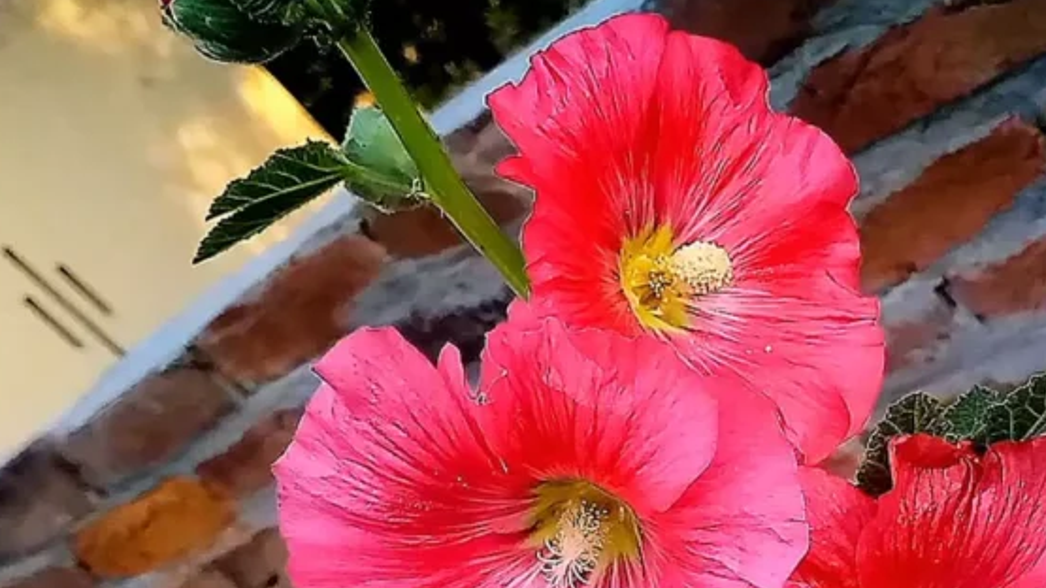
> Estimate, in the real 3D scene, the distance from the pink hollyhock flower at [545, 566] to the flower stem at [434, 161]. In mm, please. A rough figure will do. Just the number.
92
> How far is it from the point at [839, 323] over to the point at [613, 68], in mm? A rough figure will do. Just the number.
69
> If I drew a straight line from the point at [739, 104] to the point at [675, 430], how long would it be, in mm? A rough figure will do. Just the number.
86
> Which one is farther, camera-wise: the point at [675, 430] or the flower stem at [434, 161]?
flower stem at [434, 161]
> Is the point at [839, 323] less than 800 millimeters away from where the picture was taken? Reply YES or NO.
YES
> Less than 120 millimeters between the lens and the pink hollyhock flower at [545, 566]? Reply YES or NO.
NO
